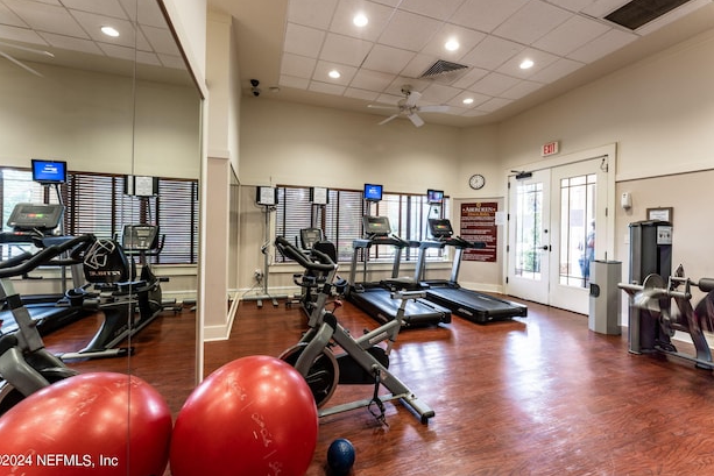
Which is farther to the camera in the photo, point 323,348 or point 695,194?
point 695,194

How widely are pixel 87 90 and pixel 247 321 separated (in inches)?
137

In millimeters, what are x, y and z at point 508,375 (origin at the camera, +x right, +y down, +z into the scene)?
(1388, 1255, 2785)

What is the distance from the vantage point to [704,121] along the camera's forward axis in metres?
3.64

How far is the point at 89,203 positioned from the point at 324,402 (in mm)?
1779

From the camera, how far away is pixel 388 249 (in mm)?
6909

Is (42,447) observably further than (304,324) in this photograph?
No

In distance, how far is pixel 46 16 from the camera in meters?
1.08

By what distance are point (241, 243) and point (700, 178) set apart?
6.75 metres

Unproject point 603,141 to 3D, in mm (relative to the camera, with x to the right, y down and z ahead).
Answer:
(3896, -1526, 4727)

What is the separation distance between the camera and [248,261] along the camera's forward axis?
583cm

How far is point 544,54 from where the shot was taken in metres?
4.07

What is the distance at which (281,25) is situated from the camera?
369cm

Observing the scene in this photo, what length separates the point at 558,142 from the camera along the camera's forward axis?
5.47m

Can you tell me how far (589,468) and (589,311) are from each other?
10.4ft

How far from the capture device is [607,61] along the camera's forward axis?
4.29 meters

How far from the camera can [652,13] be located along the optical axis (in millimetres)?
3239

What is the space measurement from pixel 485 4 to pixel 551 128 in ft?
11.0

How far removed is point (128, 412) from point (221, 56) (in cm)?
367

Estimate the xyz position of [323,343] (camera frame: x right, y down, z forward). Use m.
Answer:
(-0.21, 0.67, 1.96)

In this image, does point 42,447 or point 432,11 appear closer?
point 42,447

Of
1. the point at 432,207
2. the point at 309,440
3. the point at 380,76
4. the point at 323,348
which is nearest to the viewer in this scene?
the point at 309,440

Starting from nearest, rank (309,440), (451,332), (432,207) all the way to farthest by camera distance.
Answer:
(309,440) < (451,332) < (432,207)
